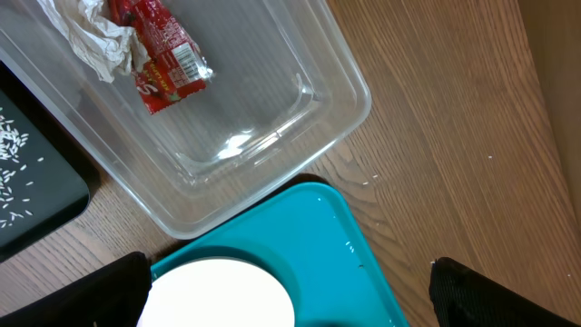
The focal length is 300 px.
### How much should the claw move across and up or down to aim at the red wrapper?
Left: 0.105 m, up: 0.027 m.

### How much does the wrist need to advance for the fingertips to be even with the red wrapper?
Around 0.197 m.

